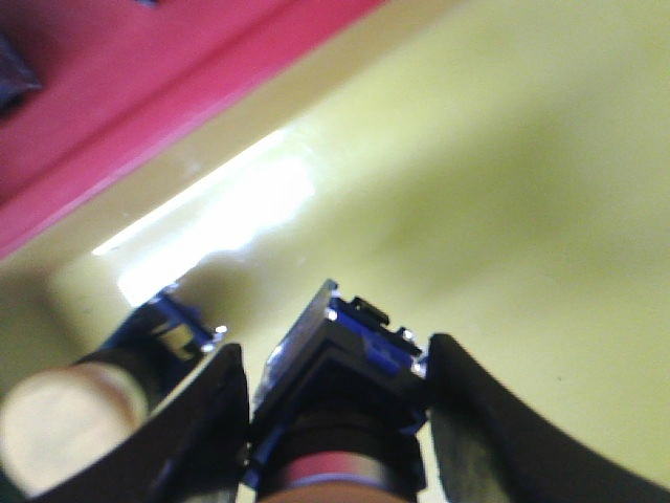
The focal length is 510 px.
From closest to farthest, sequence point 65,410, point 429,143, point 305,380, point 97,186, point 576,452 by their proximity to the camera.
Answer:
point 576,452
point 305,380
point 65,410
point 97,186
point 429,143

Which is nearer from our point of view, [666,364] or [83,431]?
[83,431]

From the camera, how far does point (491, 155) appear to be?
19.1 centimetres

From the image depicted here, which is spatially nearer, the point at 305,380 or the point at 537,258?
the point at 305,380

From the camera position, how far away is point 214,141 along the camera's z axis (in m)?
0.183

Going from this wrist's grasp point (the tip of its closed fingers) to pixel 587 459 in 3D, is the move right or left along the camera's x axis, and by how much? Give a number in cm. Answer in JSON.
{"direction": "right", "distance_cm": 3.1}

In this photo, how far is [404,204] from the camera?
0.197m

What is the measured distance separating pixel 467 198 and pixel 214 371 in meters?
0.128

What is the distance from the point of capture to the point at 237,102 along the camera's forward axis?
167mm

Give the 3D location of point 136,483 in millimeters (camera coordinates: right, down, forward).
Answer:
(-24, 30, 65)

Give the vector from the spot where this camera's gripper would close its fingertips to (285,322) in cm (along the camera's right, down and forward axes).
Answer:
(-2.2, 0.2, 9.2)

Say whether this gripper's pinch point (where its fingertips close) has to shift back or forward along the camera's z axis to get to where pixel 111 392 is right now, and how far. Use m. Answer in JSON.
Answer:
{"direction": "forward", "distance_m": 0.019}

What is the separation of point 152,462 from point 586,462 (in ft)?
0.188

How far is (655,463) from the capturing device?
8.24 inches

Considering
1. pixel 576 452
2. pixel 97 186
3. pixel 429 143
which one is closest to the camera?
pixel 576 452

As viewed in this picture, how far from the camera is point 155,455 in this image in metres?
0.072

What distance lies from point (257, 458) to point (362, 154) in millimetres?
120

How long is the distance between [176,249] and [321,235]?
0.059m

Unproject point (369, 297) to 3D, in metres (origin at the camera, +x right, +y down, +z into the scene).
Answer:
(0.015, 0.023, 0.205)

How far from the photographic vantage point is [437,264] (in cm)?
20.0

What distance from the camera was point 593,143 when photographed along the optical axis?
18.8 centimetres

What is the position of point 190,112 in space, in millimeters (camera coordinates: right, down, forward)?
(-45, -41, 166)

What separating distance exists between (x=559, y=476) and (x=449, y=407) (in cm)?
3.1

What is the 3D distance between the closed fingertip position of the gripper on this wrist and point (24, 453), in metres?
0.089

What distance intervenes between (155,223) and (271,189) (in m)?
0.049

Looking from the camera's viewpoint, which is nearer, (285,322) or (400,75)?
(400,75)

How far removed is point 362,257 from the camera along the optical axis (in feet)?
0.662
